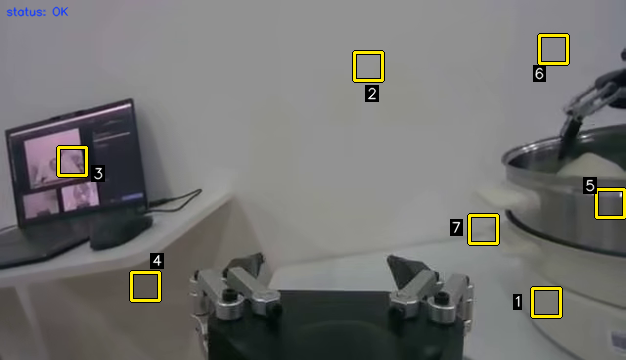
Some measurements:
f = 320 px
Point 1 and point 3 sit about 95.5 cm from each other.
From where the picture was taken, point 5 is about 28.1 cm away.
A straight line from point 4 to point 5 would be 94.3 cm long.
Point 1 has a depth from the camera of 36.9 cm.
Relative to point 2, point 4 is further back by 18.0 cm.
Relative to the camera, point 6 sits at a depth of 61.9 cm.
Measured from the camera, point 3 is 76.8 cm away.
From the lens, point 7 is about 69.4 cm away.
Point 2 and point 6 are 35.4 cm apart.
